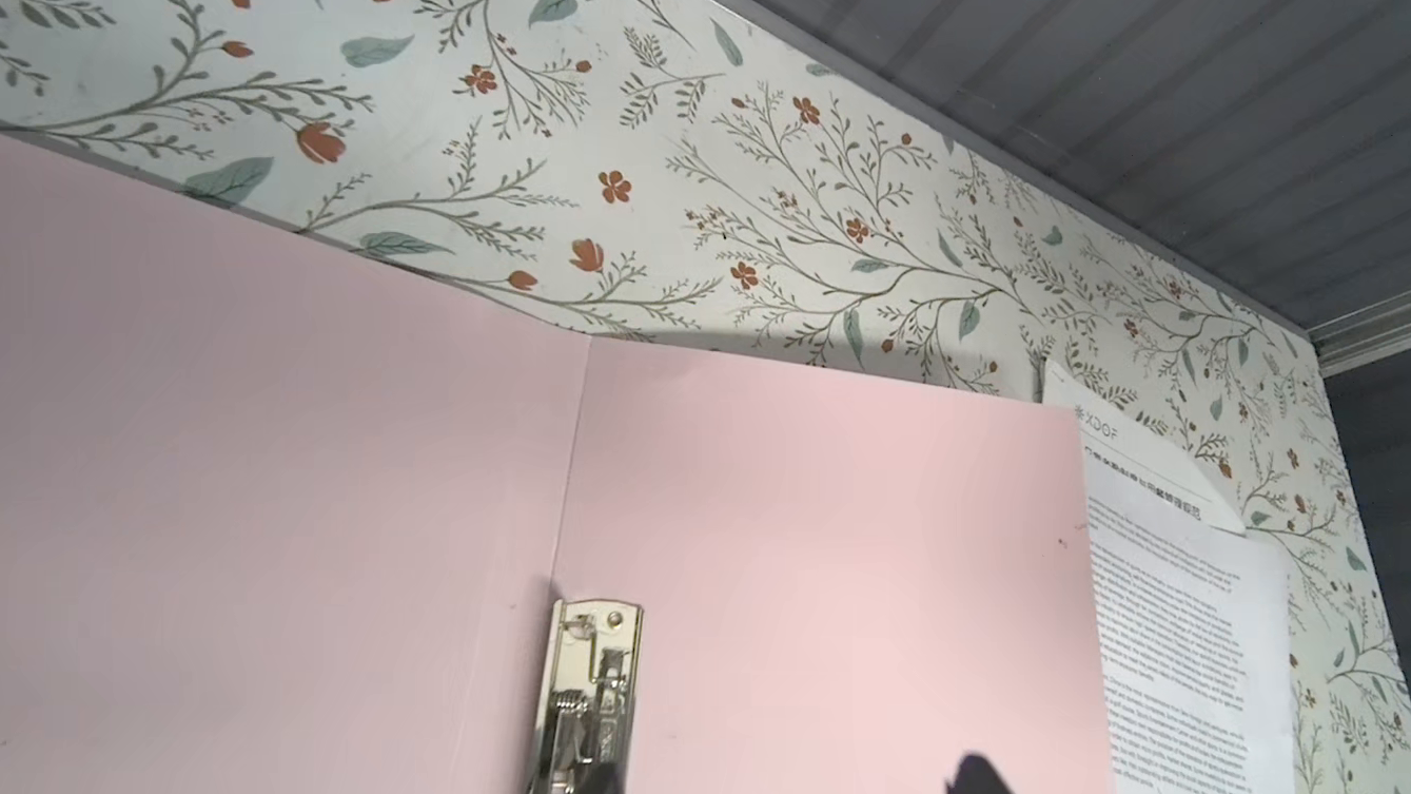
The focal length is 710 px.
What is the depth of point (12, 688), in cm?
18.7
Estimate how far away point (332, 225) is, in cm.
26.6
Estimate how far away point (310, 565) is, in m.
0.229
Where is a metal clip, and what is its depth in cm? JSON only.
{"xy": [592, 641], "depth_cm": 26.0}
